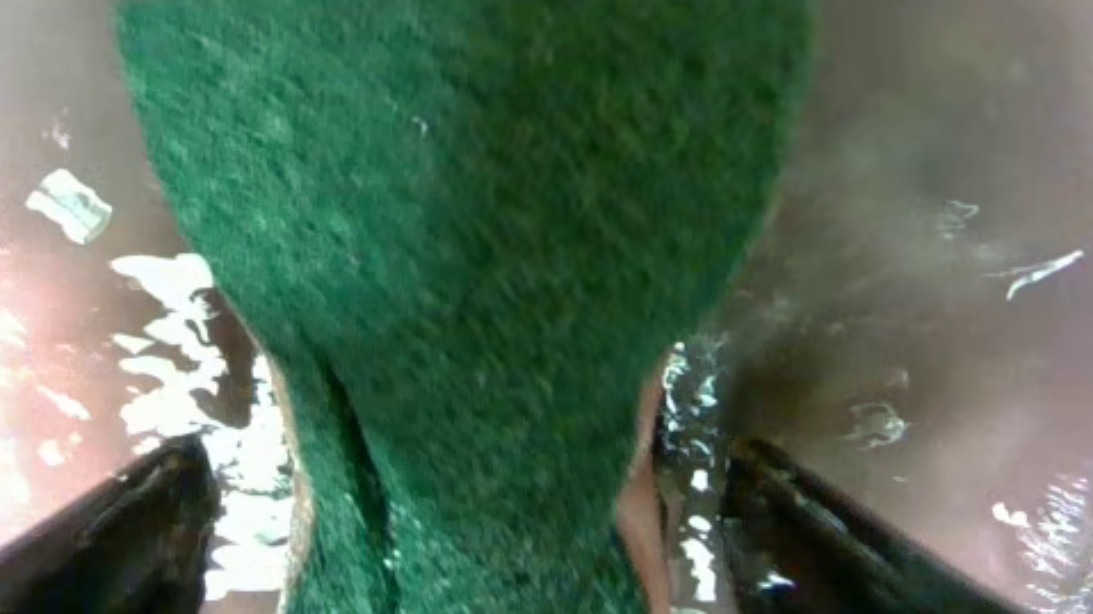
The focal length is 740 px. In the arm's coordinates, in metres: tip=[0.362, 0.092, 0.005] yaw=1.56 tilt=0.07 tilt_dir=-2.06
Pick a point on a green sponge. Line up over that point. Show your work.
Green sponge: at (466, 128)
Spot straight below the gripper: (461, 476)
Offset right in the picture ≈ 0.001 m
Offset up in the picture ≈ 0.051 m
Picture right, in the arm's axes = (cos(yaw), sin(yaw)) = (cos(1.56), sin(1.56)) = (0.011, 1.000)
Picture up, in the arm's axes = (-sin(yaw), cos(yaw)) = (-1.000, 0.011)
Move = offset right * picture right + offset up * picture up = 0.001 * (0.011, 1.000) + 0.051 * (-1.000, 0.011) = (-0.051, 0.002) m
Goal = tip + move = (0.362, 0.092) + (-0.051, 0.002) = (0.311, 0.094) m
Length of the move = sqrt((-0.051)^2 + 0.002^2) = 0.051 m
Lined up before moving (within 0.02 m)? 0.051 >= 0.02, so no
